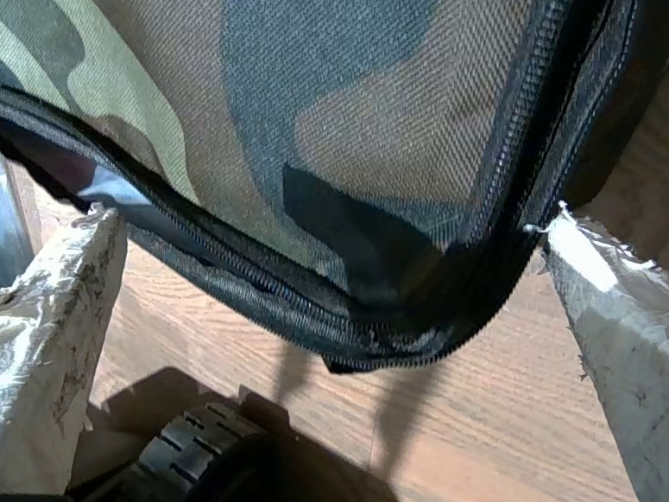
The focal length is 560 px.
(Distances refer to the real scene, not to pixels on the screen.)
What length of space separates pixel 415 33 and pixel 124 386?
579 mm

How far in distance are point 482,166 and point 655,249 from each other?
0.185m

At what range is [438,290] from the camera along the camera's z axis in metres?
0.157

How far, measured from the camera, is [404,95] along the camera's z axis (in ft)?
0.470

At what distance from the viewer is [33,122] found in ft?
0.730

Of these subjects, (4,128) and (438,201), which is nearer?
(438,201)

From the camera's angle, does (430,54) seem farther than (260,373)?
No

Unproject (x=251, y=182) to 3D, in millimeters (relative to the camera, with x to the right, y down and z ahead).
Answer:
(-27, -22, 180)

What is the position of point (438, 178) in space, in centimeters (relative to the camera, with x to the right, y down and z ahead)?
(2.7, -1.9, 14.8)

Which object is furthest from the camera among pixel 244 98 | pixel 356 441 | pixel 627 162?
pixel 356 441

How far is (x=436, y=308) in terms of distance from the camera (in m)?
0.157

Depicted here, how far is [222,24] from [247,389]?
38.2cm

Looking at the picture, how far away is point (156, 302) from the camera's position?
523 millimetres

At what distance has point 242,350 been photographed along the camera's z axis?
47.4 cm

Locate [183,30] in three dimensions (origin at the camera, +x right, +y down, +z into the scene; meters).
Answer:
(-0.047, -0.068, 0.168)

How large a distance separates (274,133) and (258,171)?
1.5 centimetres

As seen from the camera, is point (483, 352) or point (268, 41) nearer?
point (268, 41)

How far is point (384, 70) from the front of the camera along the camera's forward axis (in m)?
0.143

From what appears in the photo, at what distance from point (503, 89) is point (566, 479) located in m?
0.297

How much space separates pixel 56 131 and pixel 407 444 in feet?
1.033

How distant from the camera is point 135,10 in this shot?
0.571 feet

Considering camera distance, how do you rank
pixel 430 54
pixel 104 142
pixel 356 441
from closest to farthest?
pixel 430 54
pixel 104 142
pixel 356 441

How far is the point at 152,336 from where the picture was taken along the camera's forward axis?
0.546m
